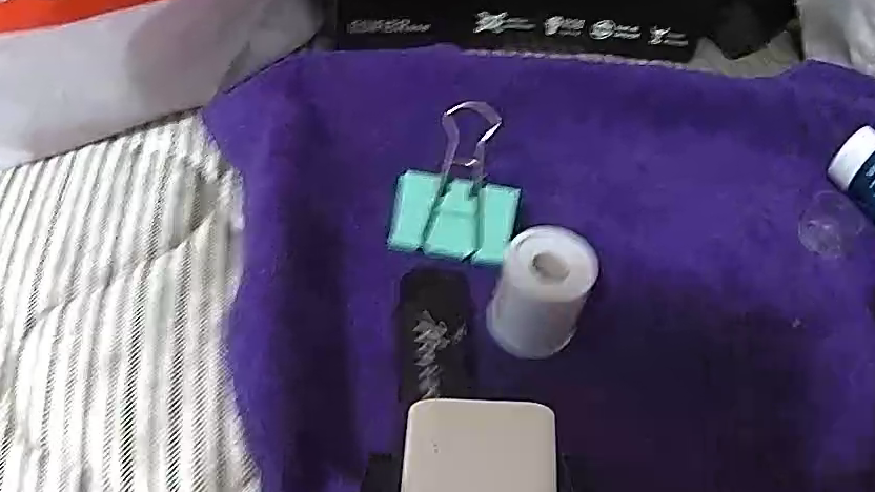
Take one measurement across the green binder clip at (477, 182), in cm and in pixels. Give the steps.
Real size: about 3.9 cm
Edge pixels: (411, 171), (519, 190)
Size in the image = sqrt((519 - 411)^2 + (190 - 171)^2) = 110 px
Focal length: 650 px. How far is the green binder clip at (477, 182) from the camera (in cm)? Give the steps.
Depth = focal length * real size / size in the image = 650 * 3.9 / 110 = 23.0 cm
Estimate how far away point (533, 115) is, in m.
0.267
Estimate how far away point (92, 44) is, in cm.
19.7
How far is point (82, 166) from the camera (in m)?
0.243
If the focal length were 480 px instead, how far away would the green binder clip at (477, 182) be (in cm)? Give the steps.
Depth = focal length * real size / size in the image = 480 * 3.9 / 110 = 17.0 cm
